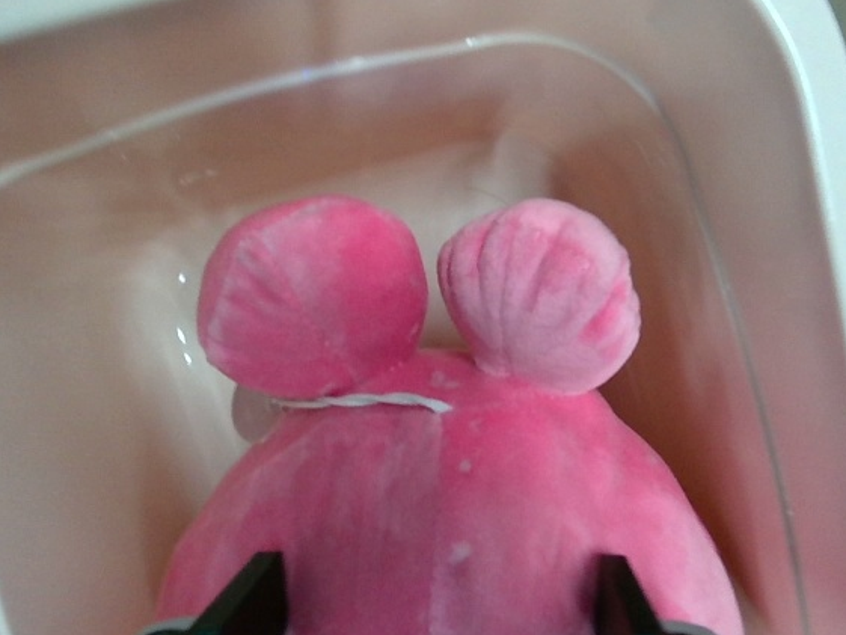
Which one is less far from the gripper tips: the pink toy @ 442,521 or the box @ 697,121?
pink toy

